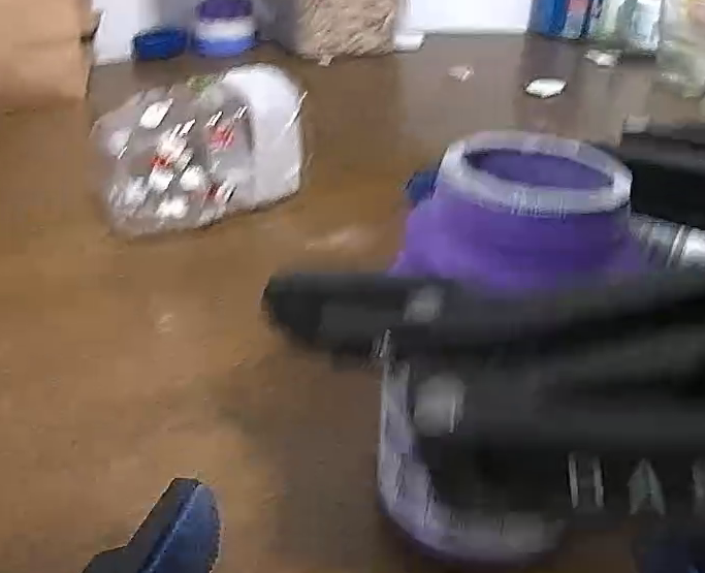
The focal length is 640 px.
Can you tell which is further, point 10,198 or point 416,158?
point 416,158

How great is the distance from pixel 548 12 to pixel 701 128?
623 millimetres

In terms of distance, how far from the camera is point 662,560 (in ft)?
0.29

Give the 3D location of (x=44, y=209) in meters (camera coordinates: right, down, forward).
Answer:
(-0.164, -0.042, 0.308)

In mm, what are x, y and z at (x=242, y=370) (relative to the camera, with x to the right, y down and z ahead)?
(-39, 29, 219)

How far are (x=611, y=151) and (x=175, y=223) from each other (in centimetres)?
19.9

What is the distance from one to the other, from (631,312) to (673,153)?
2.82 inches

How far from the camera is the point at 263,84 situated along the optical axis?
0.29 m

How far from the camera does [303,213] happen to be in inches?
12.21

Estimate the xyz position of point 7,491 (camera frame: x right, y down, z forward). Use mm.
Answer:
(-109, 61, 170)

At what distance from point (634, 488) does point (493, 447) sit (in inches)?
0.73

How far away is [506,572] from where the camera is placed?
0.16 meters

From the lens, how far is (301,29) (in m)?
0.53

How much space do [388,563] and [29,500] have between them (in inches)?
4.30

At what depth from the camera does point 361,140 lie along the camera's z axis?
0.39 meters

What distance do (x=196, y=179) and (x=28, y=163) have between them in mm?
158

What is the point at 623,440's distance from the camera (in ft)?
0.22

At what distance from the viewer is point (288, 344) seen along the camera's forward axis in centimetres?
23.1

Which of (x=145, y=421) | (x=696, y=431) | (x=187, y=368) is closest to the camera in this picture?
(x=696, y=431)

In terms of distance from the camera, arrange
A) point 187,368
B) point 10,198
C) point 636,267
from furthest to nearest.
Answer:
1. point 10,198
2. point 187,368
3. point 636,267

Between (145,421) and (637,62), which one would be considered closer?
(145,421)

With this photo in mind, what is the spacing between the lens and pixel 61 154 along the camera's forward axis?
0.37 meters
